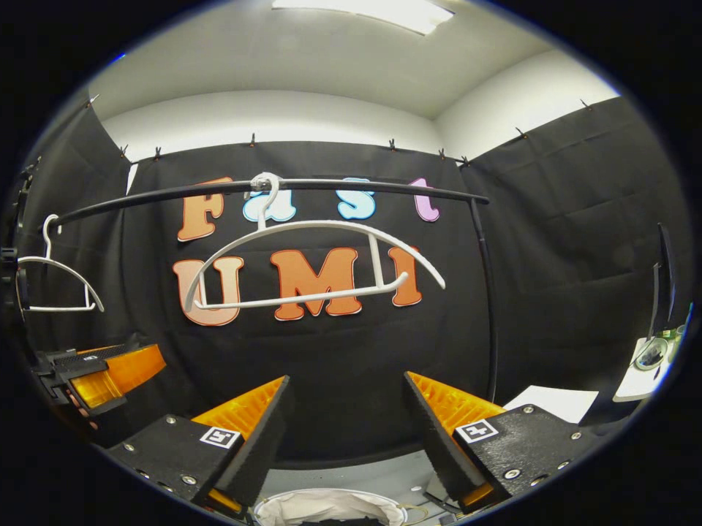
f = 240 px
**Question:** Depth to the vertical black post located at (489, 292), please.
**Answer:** 412 mm

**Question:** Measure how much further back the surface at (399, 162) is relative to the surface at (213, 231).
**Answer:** 415 mm

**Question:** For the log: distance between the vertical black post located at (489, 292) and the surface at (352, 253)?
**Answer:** 661 mm

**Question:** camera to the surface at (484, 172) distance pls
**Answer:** 1298 mm

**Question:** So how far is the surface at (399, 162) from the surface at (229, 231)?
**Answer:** 1049 mm

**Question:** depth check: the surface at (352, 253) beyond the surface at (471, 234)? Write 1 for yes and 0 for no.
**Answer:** 0

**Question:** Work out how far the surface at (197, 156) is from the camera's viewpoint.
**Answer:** 919 mm

